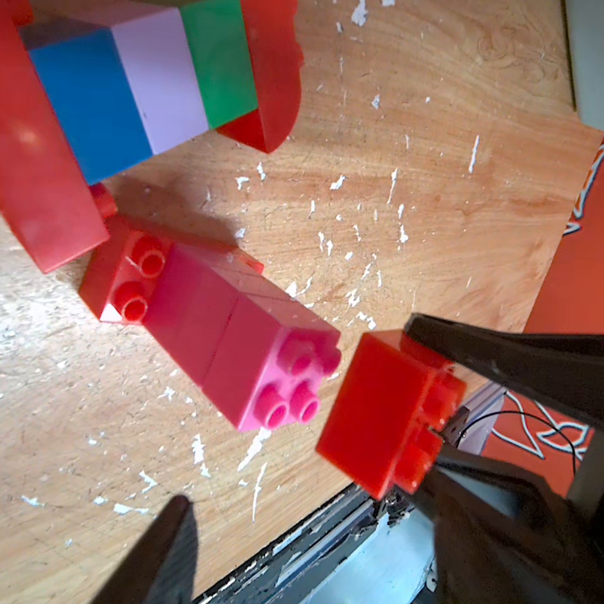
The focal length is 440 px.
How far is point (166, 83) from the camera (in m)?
0.12
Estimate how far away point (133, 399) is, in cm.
19.1
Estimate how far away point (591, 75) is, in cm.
38.9
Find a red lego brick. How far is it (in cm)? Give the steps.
Location: (399, 397)
Edges: (339, 393), (438, 436)
Size in the image = √((438 − 339)² + (436 − 393)²) = 108 px
Real size ≈ 2.7 cm
Depth = focal length × real size / size in the image = 440 × 2.7 / 108 = 11.0 cm
